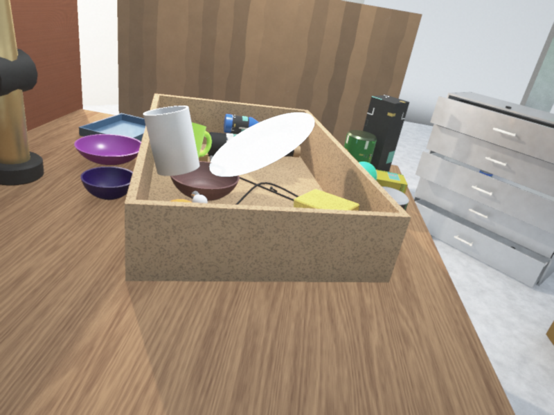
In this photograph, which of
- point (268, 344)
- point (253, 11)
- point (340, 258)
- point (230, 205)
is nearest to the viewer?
point (268, 344)

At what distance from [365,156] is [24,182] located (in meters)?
0.732

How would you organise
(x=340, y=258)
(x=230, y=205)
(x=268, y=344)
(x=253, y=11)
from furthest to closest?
(x=253, y=11), (x=340, y=258), (x=230, y=205), (x=268, y=344)

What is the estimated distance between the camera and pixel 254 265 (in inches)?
23.80

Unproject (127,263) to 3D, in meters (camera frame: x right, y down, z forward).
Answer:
(-0.201, 0.076, 0.563)

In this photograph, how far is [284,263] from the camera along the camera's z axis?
0.613 metres

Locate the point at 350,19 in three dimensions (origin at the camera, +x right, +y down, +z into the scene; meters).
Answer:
(0.234, -0.596, 1.328)

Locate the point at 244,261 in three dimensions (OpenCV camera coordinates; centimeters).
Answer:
(-4.7, 7.8, 59.8)

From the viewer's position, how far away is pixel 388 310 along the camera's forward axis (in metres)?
0.606

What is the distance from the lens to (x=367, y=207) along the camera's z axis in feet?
2.403

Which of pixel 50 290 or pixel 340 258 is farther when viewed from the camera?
pixel 340 258

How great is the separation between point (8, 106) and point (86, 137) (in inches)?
8.75

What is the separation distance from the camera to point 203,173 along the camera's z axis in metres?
0.883

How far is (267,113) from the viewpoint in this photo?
1108 mm

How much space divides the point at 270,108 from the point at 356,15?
0.489m

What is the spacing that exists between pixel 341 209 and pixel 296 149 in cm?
39.8

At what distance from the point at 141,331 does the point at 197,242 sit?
0.134 meters

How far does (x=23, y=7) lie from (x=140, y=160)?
1.865 ft

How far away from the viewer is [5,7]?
0.665 meters

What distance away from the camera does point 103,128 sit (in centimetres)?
110.4

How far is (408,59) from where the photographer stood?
1.362 metres

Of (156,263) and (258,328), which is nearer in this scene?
(258,328)

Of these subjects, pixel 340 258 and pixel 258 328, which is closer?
pixel 258 328
